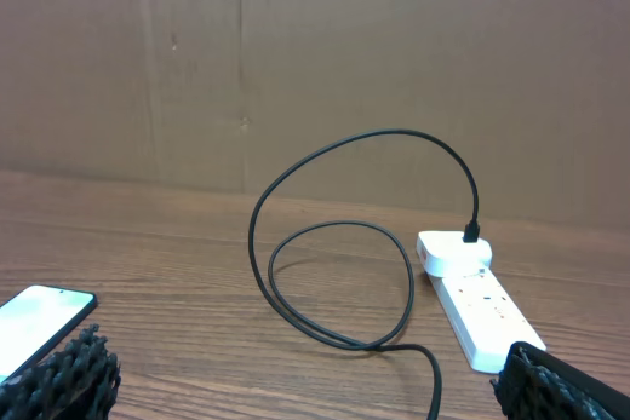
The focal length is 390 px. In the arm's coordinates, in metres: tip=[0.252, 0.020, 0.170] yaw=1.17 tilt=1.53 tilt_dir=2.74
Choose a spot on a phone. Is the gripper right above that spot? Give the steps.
Phone: pixel (11, 339)
Where the gripper would land: below the image
Offset right in the image ≈ -0.244 m
Offset up in the image ≈ 0.170 m
Image right, in the arm's axes = (cos(yaw), sin(yaw)) = (cos(1.17), sin(1.17)) = (0.390, 0.921)
Image up, in the arm's axes = (-sin(yaw), cos(yaw)) = (-0.921, 0.390)
Move = offset right × image right + offset up × image up = -0.244 × (0.390, 0.921) + 0.170 × (-0.921, 0.390) = (-0.252, -0.158) m
New position = tip + move = (0.252, 0.020) + (-0.252, -0.158) = (0.000, -0.138) m
Length of the move = √((-0.252)² + (-0.158)²) = 0.297 m
Lined up (within 0.02 m)? 0.297 ≥ 0.02, so no
